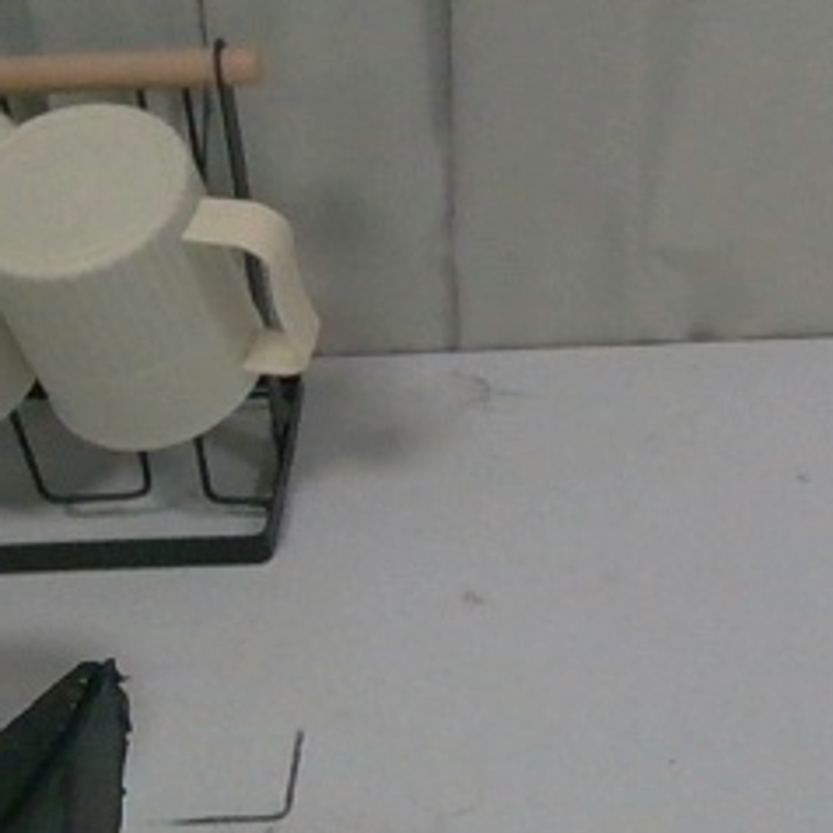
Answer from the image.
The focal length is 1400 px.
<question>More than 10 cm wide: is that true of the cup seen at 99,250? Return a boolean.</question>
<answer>False</answer>
